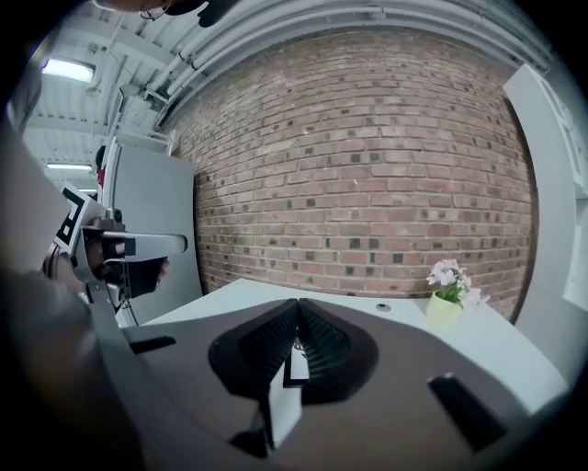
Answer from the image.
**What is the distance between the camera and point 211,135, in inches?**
30.8 inches

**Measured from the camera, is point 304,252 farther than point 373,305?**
Yes

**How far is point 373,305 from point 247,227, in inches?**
27.2 inches

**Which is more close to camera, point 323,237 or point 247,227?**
Point 323,237

